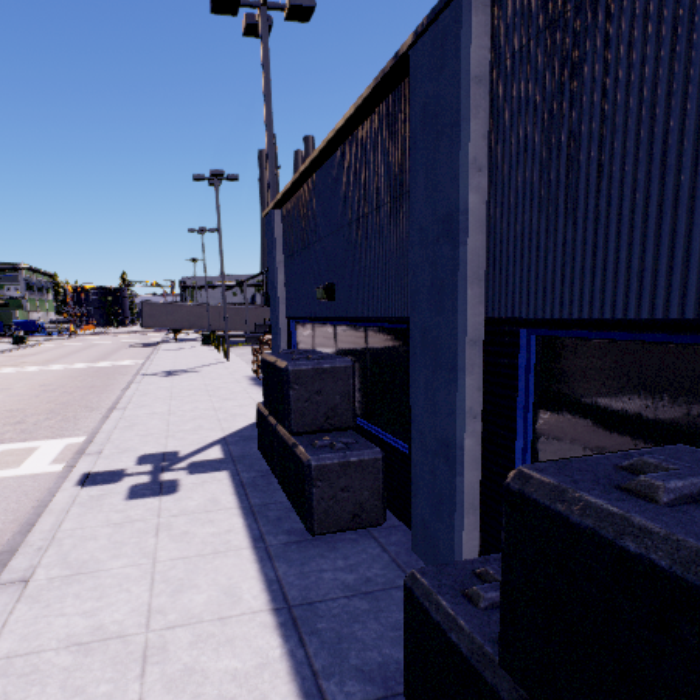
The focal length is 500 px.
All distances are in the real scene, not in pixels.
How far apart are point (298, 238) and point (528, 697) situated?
9.15 meters

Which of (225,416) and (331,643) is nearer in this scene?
(331,643)

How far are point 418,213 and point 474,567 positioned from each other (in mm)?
3189

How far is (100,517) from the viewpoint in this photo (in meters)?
6.26

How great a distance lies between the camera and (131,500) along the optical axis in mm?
6866

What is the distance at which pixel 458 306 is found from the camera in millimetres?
4302

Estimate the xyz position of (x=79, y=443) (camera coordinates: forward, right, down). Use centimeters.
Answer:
(1124, -652, 225)

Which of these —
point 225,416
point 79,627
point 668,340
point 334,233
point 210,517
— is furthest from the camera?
point 225,416

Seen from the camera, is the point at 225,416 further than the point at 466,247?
Yes

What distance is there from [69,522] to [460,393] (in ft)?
17.6

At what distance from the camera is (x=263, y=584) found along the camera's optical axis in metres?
4.64

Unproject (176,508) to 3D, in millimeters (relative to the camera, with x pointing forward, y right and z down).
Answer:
(6567, -2446, 2228)

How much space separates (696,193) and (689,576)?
6.61 ft

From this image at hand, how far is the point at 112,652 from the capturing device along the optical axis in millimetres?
3611

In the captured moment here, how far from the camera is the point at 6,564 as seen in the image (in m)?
5.37

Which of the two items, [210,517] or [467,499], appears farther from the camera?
[210,517]

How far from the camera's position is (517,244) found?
391cm

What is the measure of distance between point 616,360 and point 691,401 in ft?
1.69

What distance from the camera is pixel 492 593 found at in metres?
2.78

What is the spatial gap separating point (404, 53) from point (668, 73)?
2.80 metres

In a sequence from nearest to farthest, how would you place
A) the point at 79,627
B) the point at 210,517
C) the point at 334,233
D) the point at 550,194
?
1. the point at 550,194
2. the point at 79,627
3. the point at 210,517
4. the point at 334,233

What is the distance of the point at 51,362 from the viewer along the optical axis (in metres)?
33.9

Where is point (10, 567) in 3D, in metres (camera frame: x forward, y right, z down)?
(4.89, -3.72, 2.38)
